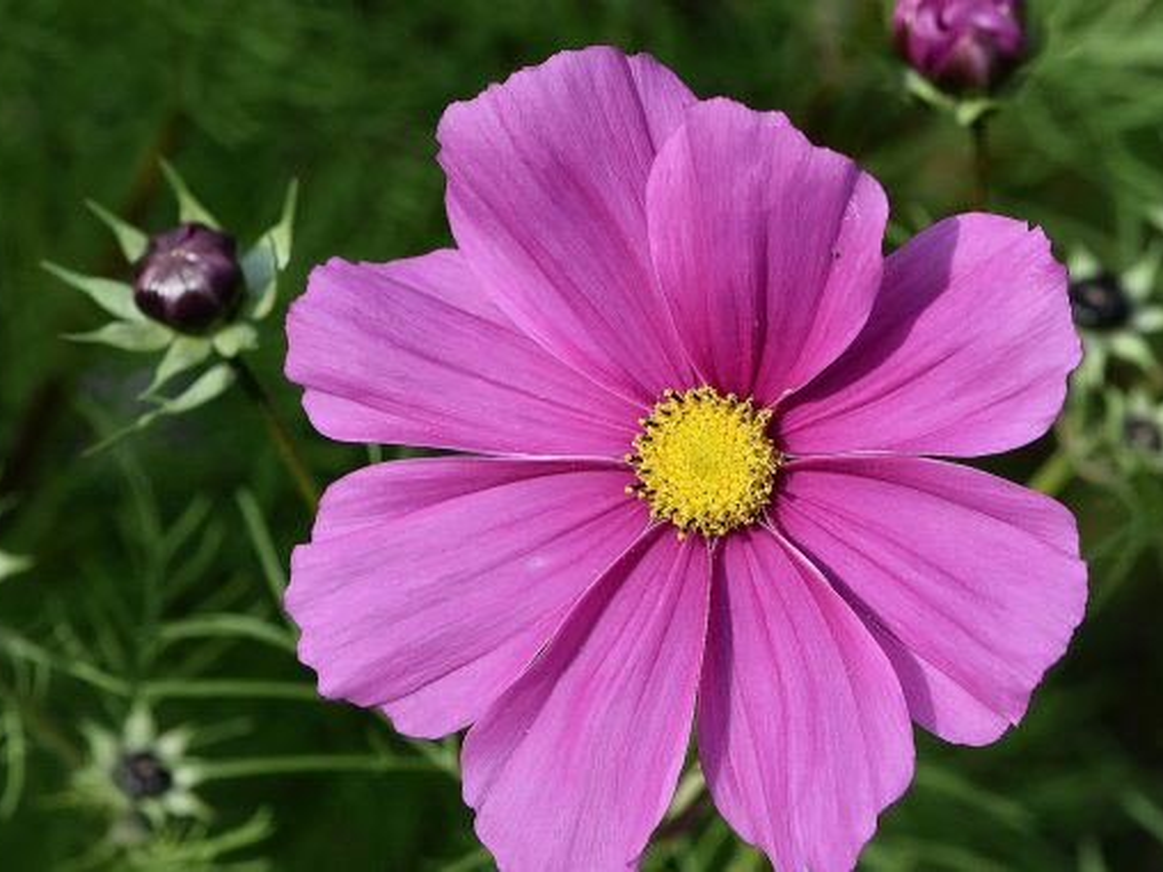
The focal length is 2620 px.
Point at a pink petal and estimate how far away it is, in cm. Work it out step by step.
Location: (452, 577)
Edge pixels: (301, 655), (630, 481)
Size in the image = √((630 − 301)² + (655 − 481)²) = 372 px
True size ≈ 3.6 cm
Distance from the camera = focal length × true size / size in the image = 2620 × 3.6 / 372 = 25.4 cm
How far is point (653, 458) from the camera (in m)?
0.265
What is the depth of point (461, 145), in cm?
25.1
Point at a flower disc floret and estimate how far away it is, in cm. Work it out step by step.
Location: (706, 461)
Edge pixels: (676, 392), (733, 529)
Size in the image = √((733 − 676)² + (529 − 392)²) = 148 px
True size ≈ 1.5 cm
Distance from the camera = focal length × true size / size in the image = 2620 × 1.5 / 148 = 26.6 cm
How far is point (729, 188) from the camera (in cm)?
24.8
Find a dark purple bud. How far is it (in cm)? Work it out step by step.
Location: (188, 278)
Edge pixels: (147, 314), (232, 239)
Size in the image = √((232 − 147)² + (314 − 239)²) = 113 px
True size ≈ 1.1 cm
Distance from the camera = focal length × true size / size in the image = 2620 × 1.1 / 113 = 25.5 cm
